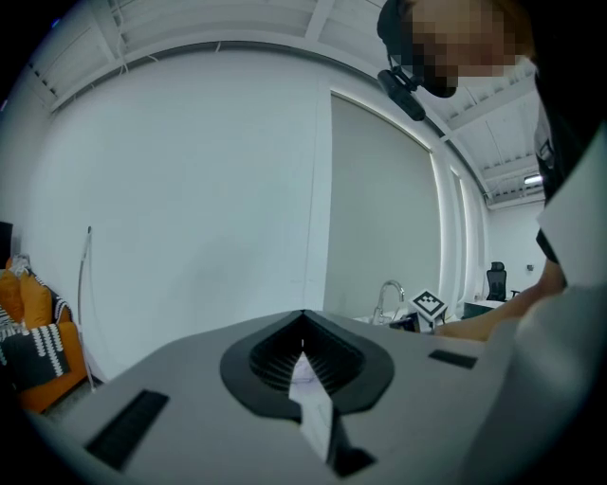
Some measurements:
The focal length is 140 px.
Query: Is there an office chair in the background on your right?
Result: Yes, there is a black office chair in the background on the right.
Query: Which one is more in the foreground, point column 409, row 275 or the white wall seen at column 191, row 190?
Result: the white wall seen at column 191, row 190
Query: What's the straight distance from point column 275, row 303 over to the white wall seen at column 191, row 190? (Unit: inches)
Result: 23 in
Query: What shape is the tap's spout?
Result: Curved, like a hook
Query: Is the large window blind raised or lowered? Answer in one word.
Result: Lowered
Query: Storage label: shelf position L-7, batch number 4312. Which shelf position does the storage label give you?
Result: Shelf position L-7
